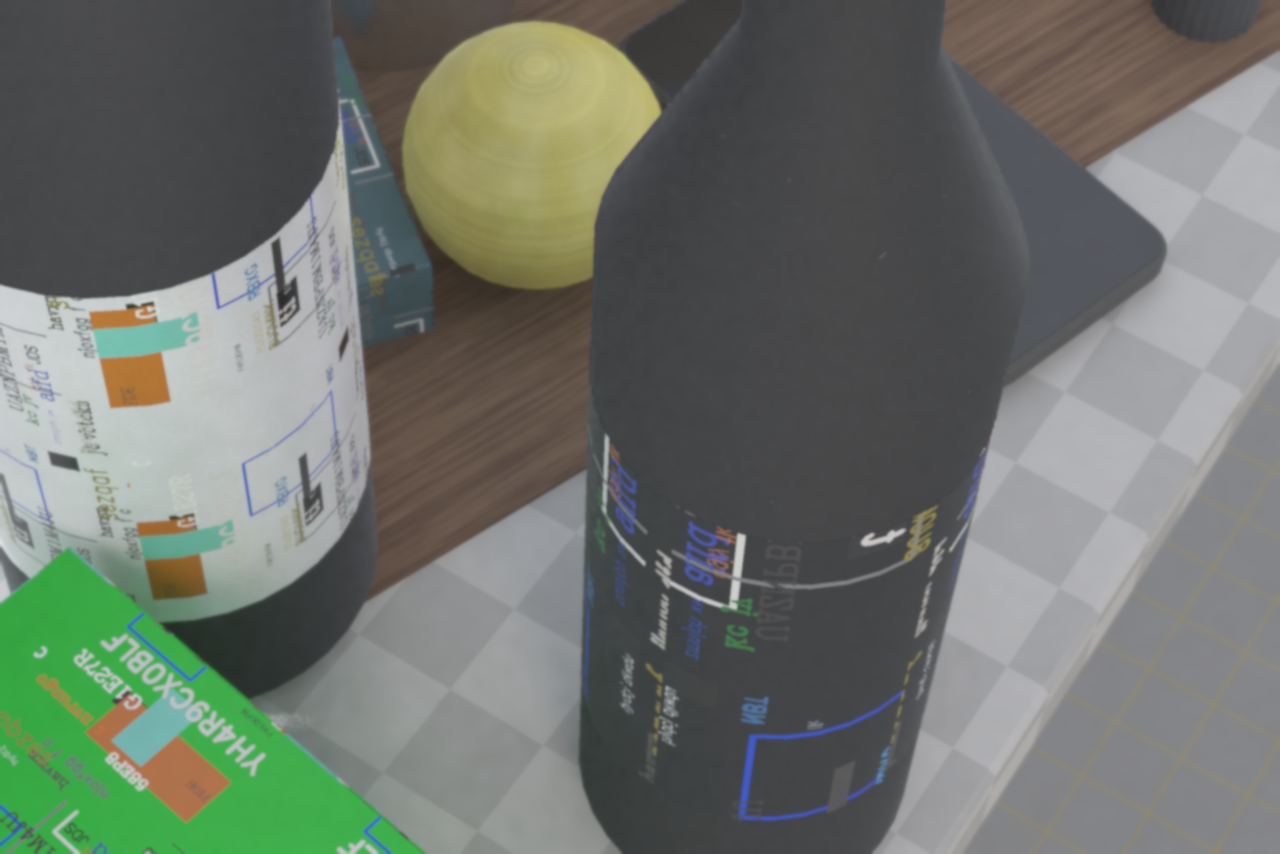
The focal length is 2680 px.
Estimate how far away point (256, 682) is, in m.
0.615
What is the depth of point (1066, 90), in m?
0.736
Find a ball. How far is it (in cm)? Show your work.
Position in the image: (523, 149)
Endpoints: (469, 270), (570, 27)
Apparent size = √((570 − 469)² + (270 − 27)²) = 263 px
Physical size ≈ 6.5 cm
Distance from the camera = focal length × physical size ÷ apparent size = 2680 × 6.5 ÷ 263 = 66.2 cm
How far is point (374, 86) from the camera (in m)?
0.729
